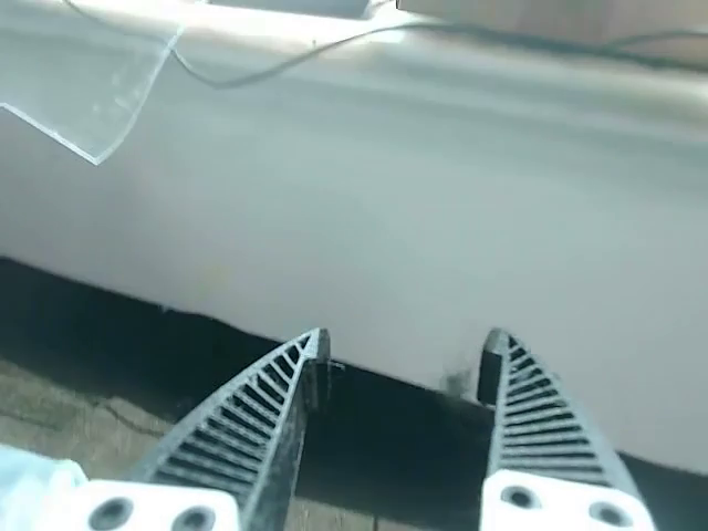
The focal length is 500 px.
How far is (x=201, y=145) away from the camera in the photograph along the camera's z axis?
1.102 feet

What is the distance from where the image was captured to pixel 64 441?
13.74 inches

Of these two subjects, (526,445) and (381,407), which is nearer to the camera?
(526,445)

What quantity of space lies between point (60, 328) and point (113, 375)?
0.08m

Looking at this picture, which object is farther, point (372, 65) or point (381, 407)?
point (381, 407)

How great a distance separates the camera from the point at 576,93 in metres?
0.25

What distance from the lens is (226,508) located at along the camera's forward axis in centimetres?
7.4

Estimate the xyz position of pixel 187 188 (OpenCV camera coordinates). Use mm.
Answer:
(-130, -56, 364)

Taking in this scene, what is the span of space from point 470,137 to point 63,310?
0.39 m

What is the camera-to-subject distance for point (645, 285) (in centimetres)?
28.8

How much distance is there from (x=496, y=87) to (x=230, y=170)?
18.2 centimetres

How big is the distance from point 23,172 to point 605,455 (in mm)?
482

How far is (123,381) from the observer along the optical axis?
0.39 meters

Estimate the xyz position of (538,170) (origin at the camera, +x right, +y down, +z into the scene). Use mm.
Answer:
(93, -51, 271)

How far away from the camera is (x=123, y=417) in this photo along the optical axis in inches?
14.45

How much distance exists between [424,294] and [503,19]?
171 mm

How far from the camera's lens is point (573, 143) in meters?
0.26

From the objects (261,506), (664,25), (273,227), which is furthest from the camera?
(273,227)

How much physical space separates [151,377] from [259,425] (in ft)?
1.11

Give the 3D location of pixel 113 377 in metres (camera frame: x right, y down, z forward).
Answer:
(-0.199, 0.088, 0.394)

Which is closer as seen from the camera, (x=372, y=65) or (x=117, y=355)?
(x=372, y=65)

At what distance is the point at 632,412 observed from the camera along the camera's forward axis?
0.34 m

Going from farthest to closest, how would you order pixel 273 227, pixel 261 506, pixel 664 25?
pixel 273 227 → pixel 664 25 → pixel 261 506
